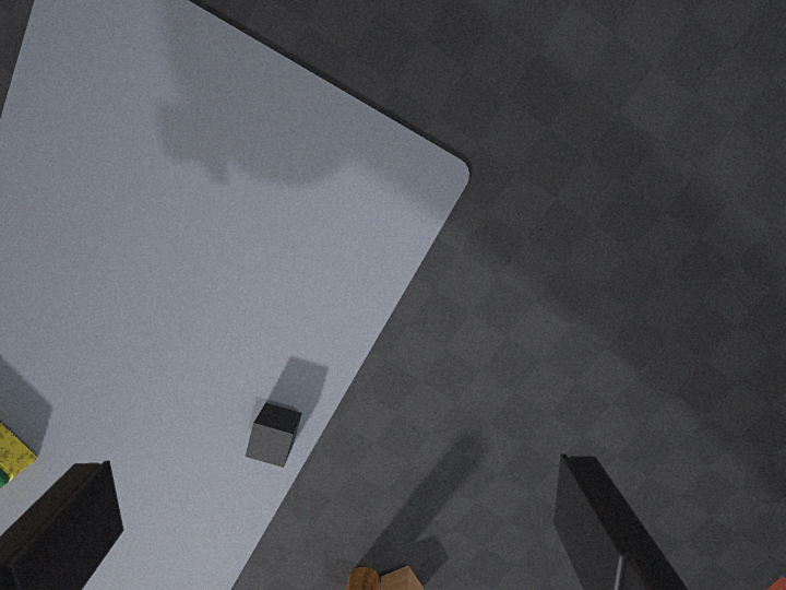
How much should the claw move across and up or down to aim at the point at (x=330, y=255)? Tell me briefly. About 0.024 m to the left and 0.008 m up.
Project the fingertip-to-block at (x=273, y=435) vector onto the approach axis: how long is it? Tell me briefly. Roughly 0.172 m ahead of the tips.
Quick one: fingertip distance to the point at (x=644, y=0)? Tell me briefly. 0.274 m in a straight line.
